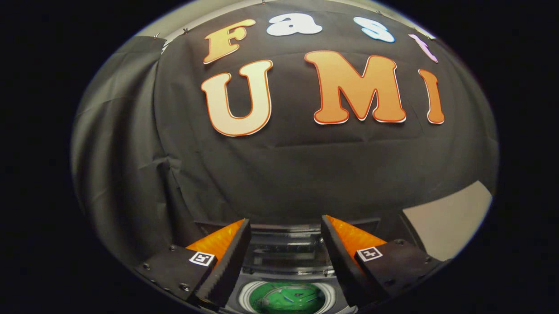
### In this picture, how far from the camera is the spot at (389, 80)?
Close to 34.5 cm.

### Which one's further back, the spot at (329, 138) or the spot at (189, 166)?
It's the spot at (189, 166).

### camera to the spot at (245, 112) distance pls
About 50.0 cm.

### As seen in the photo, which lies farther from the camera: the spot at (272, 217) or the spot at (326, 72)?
The spot at (272, 217) is further.

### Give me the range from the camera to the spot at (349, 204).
53.4 cm.

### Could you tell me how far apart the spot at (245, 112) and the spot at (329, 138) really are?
Around 31.7 cm.

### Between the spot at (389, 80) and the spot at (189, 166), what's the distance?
Approximately 95.2 cm.

